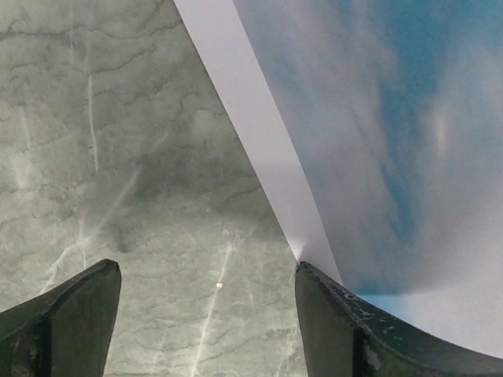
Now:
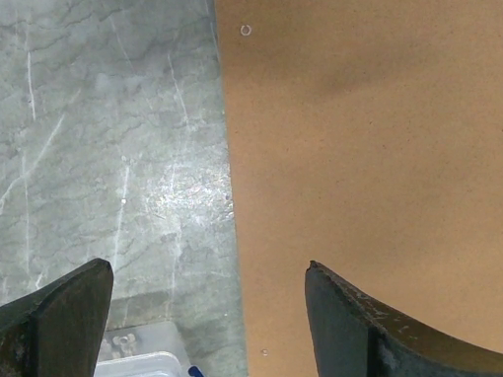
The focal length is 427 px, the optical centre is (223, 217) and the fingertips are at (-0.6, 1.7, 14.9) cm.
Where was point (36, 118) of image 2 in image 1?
[100, 171]
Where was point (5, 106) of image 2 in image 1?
[55, 151]
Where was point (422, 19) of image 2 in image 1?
out of view
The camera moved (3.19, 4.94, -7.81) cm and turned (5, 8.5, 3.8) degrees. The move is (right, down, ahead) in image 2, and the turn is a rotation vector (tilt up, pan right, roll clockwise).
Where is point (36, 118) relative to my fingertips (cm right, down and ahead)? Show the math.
Match in image 1: (100, 171)
Lens distortion: small
With the camera's turn undone = (100, 171) rotated by (-5, -8.5, -3.8) degrees = (27, 218)
Parallax in y = 218 − 118 = 100 px
Pixels from centre = 218 − 217 = 1 px
Depth = (focal length × move down − pixels from centre × move ahead) ÷ parallax = (427 × 4.94 − 1 × (-7.81)) ÷ 100 = (2109.38 − (-7.81)) ÷ 100 = 2117.19 ÷ 100 = 21.2 cm
Right of the camera = (x − centre x) × depth ÷ focal length = (36 − 223) × 21.2 ÷ 427 = -9.3 cm
Down from the camera = (y − centre y) × depth ÷ focal length = (118 − 217) × 21.2 ÷ 427 = -4.9 cm
From the fingertips = (right, down, depth) − fingertips = (-9.3, -4.9, 21.2) − (-0.6, 1.7, 14.9) = (-8.7, -6.6, 6.3) cm
Would closing now pinch that exact spot? no
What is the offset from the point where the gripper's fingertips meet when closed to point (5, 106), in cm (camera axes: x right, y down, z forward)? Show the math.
Match in image 1: (55, 151)
Lens distortion: small
With the camera's turn undone = (55, 151) rotated by (-5, -8.5, -3.8) degrees = (-24, 199)
Parallax in y = 199 − 106 = 93 px
Pixels from centre = 199 − 217 = -18 px
Depth = (focal length × move down − pixels from centre × move ahead) ÷ parallax = (427 × 4.94 − (-18) × (-7.81)) ÷ 93 = (2109.38 − 140.58) ÷ 93 = 1968.8 ÷ 93 = 21.2 cm
Right of the camera ≈ -11.0 cm
Down from the camera ≈ -5.6 cm
From the fingertips = (right, down, depth) − fingertips = (-11.0, -5.6, 21.2) − (-0.6, 1.7, 14.9) = (-10.4, -7.3, 6.3) cm
Would closing now pinch that exact spot? no
